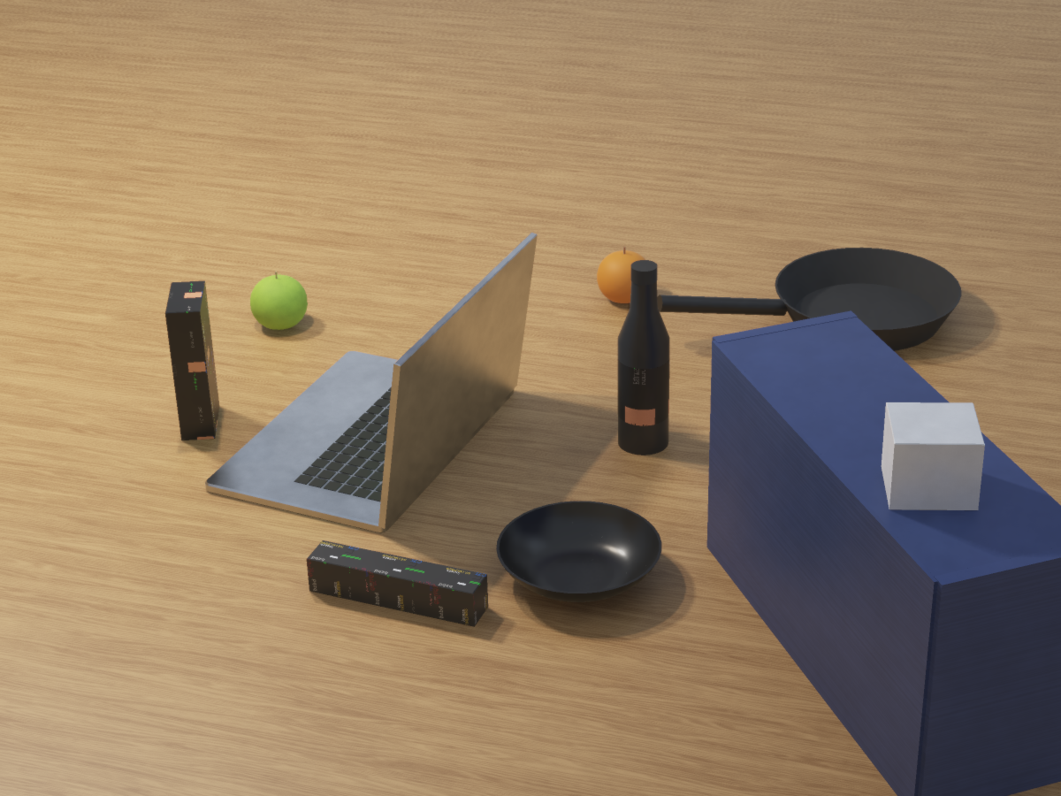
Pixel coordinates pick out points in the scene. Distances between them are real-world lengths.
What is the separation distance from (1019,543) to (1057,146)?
1.54 metres

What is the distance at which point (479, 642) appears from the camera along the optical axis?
201.6 centimetres

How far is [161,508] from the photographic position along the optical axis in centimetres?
224.9

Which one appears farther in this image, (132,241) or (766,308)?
(132,241)

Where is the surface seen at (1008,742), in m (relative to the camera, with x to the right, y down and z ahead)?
(0.424, 0.305, 1.764)

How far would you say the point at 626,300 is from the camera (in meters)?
2.64

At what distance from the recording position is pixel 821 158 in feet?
10.09

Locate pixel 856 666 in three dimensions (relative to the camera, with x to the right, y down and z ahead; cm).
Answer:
(30.0, 24.7, 183.5)

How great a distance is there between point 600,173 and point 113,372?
2.877 ft

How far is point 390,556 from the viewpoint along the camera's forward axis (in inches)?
81.82

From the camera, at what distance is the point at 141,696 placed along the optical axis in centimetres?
195.2

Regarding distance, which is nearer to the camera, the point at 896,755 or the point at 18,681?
the point at 896,755

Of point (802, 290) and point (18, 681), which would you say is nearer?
point (18, 681)

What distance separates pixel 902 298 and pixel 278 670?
1078mm

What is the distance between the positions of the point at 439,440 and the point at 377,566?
0.24m

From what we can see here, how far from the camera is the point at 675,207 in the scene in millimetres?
2931

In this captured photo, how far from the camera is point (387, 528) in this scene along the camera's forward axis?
86.41 inches
